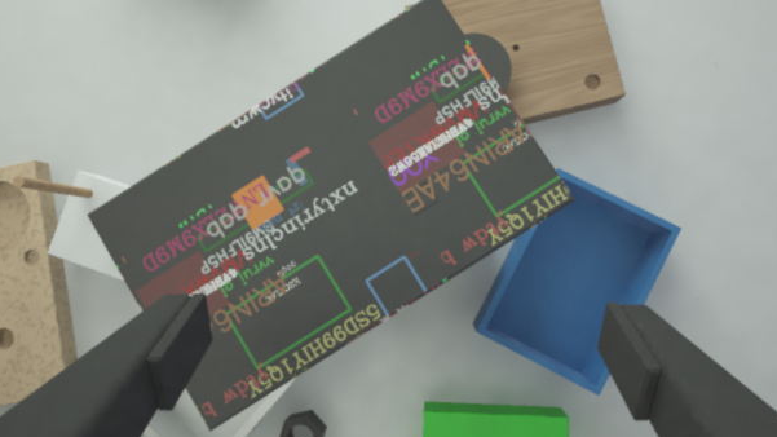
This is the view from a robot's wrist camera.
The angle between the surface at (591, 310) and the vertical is 90°.
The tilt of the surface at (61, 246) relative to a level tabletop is 0°.
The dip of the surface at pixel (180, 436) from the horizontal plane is 90°.
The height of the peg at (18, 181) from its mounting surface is 6 cm.
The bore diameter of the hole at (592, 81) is 1 cm.
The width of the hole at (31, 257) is 1 cm.
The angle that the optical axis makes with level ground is 83°.
